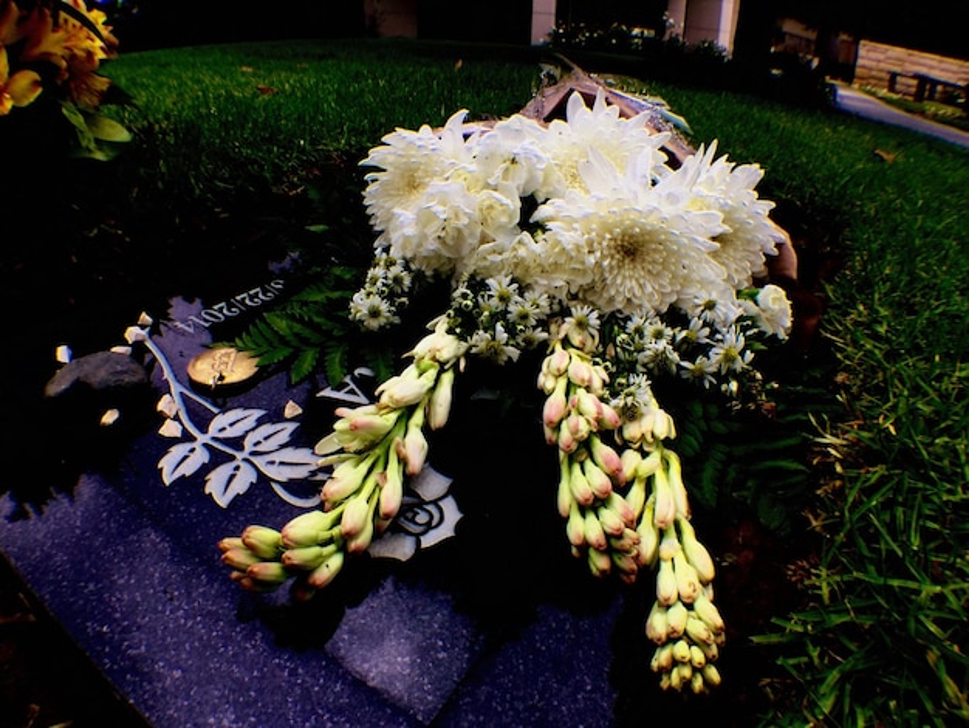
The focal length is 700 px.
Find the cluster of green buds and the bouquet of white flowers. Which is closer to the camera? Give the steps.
Cluster of green buds: pixel (667, 547), depth ≈ 41.0 cm
Bouquet of white flowers: pixel (596, 330), depth ≈ 48.8 cm
Comparison: 41.0 < 48.8
Closer: cluster of green buds
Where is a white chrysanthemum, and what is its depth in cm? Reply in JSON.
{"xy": [633, 250], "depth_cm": 48.8}
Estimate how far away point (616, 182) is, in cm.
47.7
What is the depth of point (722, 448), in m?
0.482
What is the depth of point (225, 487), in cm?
53.1
